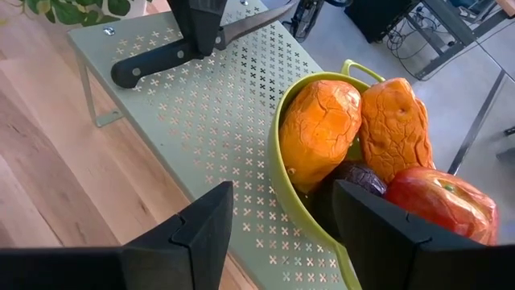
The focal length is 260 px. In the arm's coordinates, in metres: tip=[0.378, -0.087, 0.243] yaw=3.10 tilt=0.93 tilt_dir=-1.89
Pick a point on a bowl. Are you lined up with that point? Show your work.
Bowl: at (299, 211)
Going straight down, the gripper lands at: (197, 257)
Offset right in the picture ≈ 0.028 m
Offset up in the picture ≈ 0.004 m
Picture right, in the arm's axes = (cos(yaw), sin(yaw)) = (cos(3.10), sin(3.10)) = (-0.999, 0.042)
Picture up, in the arm's axes = (-sin(yaw), cos(yaw)) = (-0.042, -0.999)
Move = offset right · picture right + offset up · picture up = 0.028 · (-0.999, 0.042) + 0.004 · (-0.042, -0.999) = (-0.028, -0.003) m
Target = tip + move = (0.378, -0.087) + (-0.028, -0.003) = (0.350, -0.090) m
Length of the move = √((-0.028)² + (-0.003)²) = 0.028 m
Lined up (within 0.02 m)? 0.028 ≥ 0.02, so no
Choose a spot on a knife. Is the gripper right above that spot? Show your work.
Knife: at (174, 49)
Going straight down, the gripper lands at: (197, 257)
Offset right in the picture ≈ -0.066 m
Offset up in the picture ≈ 0.140 m
Picture right, in the arm's axes = (cos(yaw), sin(yaw)) = (cos(3.10), sin(3.10)) = (-0.999, 0.042)
Picture up, in the arm's axes = (-sin(yaw), cos(yaw)) = (-0.042, -0.999)
Move = offset right · picture right + offset up · picture up = -0.066 · (-0.999, 0.042) + 0.140 · (-0.042, -0.999) = (0.060, -0.143) m
Target = tip + move = (0.378, -0.087) + (0.060, -0.143) = (0.438, -0.230) m
Length of the move = √(0.060² + (-0.143)²) = 0.155 m
Lined up (within 0.02 m)? 0.155 ≥ 0.02, so no
